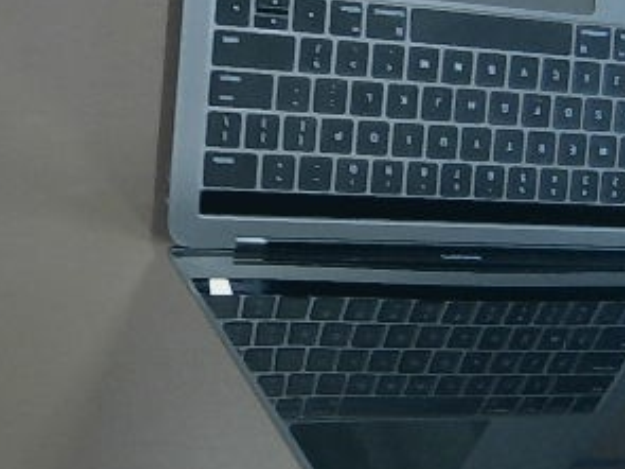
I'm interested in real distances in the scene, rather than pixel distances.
| measured distance point <151, 66> to point <331, 77> | 9 cm |
| point <164, 155> camera depth | 45 cm |
| point <331, 77> camera distance | 47 cm |
| depth of point <34, 213> | 43 cm |
| point <22, 15> z-depth | 41 cm |
